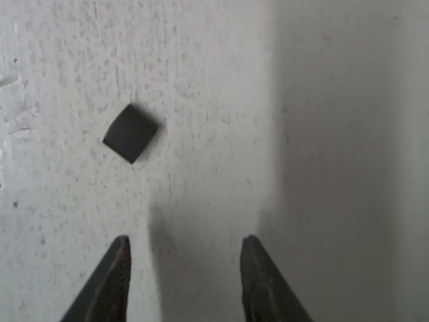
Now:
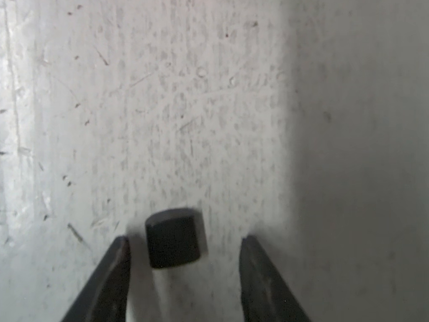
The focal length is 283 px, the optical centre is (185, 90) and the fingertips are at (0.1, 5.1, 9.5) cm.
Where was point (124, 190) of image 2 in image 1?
[30, 50]
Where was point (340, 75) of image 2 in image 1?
out of view
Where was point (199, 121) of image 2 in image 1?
out of view
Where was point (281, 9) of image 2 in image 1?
out of view
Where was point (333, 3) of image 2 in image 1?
out of view
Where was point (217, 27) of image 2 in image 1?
out of view
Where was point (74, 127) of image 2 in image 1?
out of view
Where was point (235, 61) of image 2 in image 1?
out of view
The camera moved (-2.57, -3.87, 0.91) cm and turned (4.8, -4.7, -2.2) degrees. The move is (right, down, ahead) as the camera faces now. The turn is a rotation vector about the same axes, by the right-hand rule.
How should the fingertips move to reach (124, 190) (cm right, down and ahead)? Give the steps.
Match in image 1: (30, 50)
Lens distortion: small
Without the rotation = (30, 50) rotated by (-4.8, 4.7, 2.2) degrees = (61, 70)
Parallax in y = 70 - 190 = -120 px
Pixels from centre = 70 - 90 = -20 px
Depth = (focal length · move down - pixels from centre · move ahead) / parallax = (283 · (-3.87) - (-20) · 0.91) / (-120) = (-1095.21 - (-18.2)) / (-120) = -1077.01 / (-120) = 9.0 cm
Right of the camera ≈ -1.9 cm
Down from the camera ≈ 3.0 cm
From the fingertips = (right, down, depth) - fingertips = (-1.9, 3.0, 9.0) - (0.1, 5.1, 9.5) = (-2.0, -2.1, -0.5) cm
Between the fingers? no
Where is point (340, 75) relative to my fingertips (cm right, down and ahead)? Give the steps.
Match in image 1: out of view, so can't triangulate
Depth ≈ 10.3 cm
Right of the camera = (x - centre x) · depth / focal length = (340 - 185) · 10.3 / 283 = 5.6 cm
Down from the camera = (y - centre y) · depth / focal length = (75 - 90) · 10.3 / 283 = -0.5 cm
From the fingertips = (right, down, depth) - fingertips = (5.6, -0.5, 10.3) - (0.1, 5.1, 9.5) = (5.5, -5.6, 0.8) cm
Between the fingers? no
